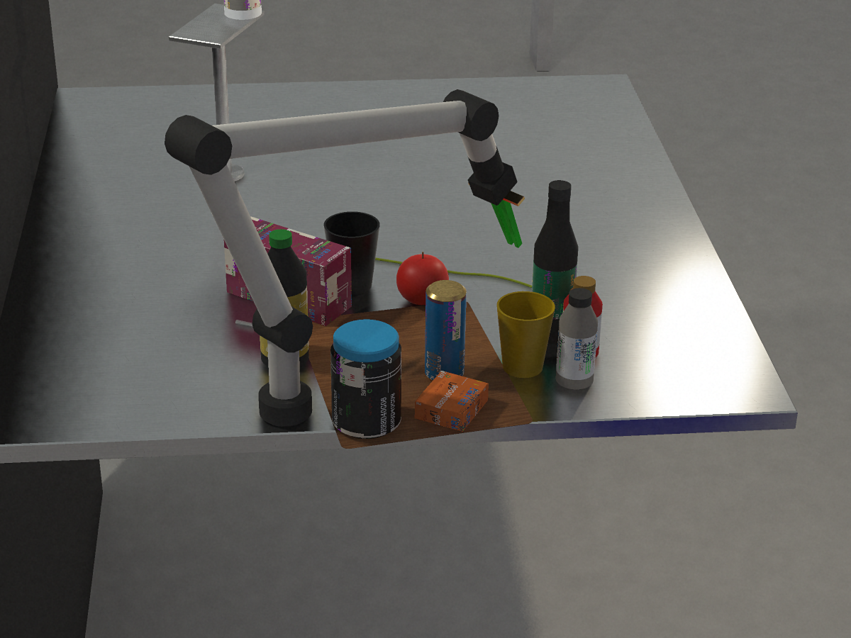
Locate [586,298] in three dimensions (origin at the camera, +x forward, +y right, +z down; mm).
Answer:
(2135, 209, -26)

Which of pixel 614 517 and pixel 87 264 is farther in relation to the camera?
pixel 614 517

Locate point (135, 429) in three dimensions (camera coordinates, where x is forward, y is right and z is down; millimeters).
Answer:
(2101, -370, 141)

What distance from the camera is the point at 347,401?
2.060 m

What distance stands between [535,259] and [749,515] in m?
1.438

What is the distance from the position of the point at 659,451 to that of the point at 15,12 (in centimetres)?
178.2

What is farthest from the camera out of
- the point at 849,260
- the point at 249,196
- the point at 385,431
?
the point at 849,260

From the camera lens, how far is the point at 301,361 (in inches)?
87.80

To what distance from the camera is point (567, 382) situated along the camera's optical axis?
219.0 cm

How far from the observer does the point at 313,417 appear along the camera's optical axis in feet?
6.987

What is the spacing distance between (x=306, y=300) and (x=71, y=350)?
0.339 metres

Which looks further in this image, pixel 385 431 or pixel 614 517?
pixel 614 517

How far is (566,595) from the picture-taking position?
3256 mm

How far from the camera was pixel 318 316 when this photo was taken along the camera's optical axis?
7.612 feet

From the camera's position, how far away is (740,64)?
561.8 cm

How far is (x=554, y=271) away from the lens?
223.1 cm

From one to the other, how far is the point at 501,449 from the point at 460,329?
154.7 cm
